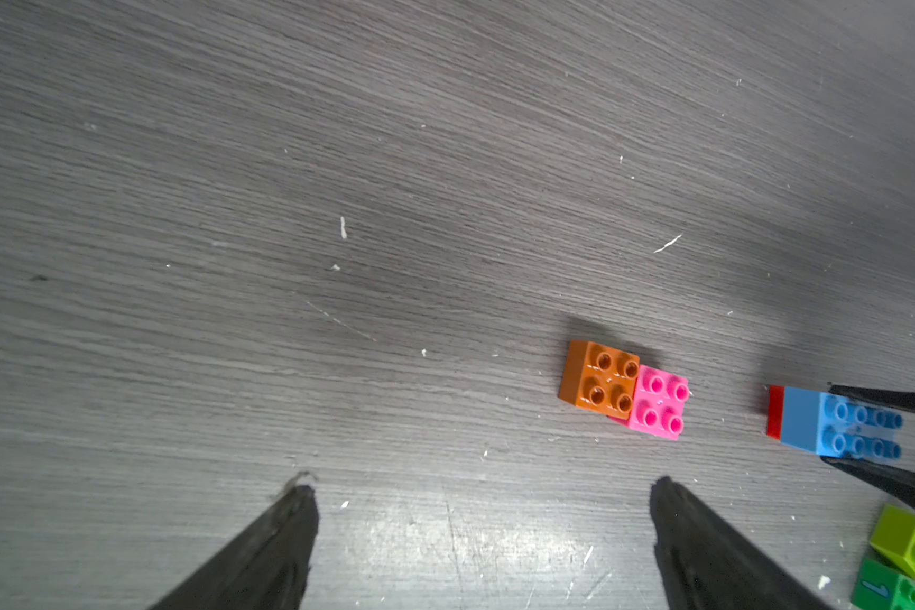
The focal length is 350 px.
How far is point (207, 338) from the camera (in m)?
0.149
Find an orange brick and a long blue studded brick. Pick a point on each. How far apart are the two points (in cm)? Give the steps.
Orange brick: at (599, 373), depth ≈ 17.8 cm
Long blue studded brick: at (828, 426), depth ≈ 19.0 cm
Offset across the image ≈ 13.0 cm
Depth offset = 19.0 - 17.8 = 1.2 cm
Total distance = √(offset across the image² + depth offset²) = √(13.0² + 1.2²) = 13.1 cm
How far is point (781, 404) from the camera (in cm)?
21.6
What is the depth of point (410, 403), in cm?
17.0
